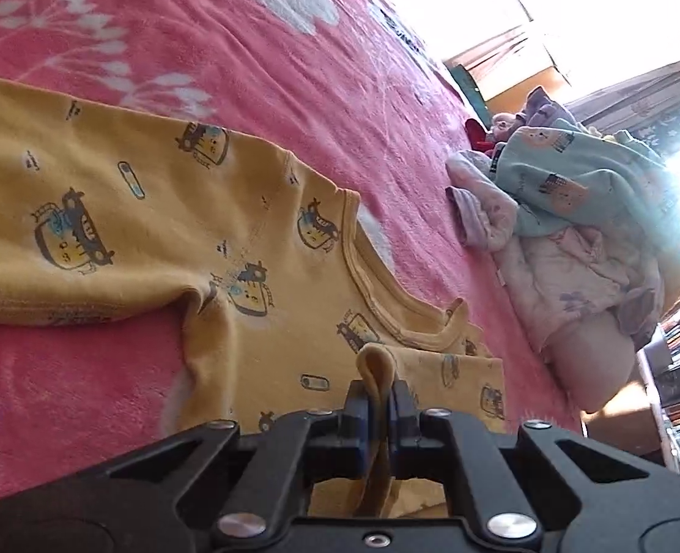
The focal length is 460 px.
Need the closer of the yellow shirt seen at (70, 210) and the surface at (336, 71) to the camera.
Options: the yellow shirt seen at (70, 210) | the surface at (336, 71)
the yellow shirt seen at (70, 210)
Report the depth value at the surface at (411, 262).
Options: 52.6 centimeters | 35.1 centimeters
35.1 centimeters
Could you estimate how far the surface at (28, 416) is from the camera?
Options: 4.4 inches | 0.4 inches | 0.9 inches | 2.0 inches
4.4 inches
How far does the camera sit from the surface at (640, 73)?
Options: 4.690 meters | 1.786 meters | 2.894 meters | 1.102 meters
1.786 meters
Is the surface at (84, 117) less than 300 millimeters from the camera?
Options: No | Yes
Yes
